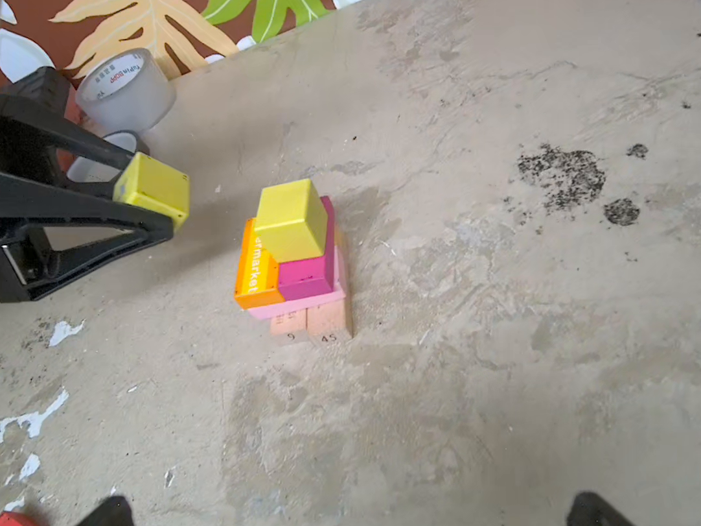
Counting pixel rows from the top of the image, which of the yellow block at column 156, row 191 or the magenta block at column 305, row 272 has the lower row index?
The yellow block.
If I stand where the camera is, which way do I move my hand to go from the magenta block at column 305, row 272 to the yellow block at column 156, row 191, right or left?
Left.
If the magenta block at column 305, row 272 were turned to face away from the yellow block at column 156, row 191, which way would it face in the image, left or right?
Right.
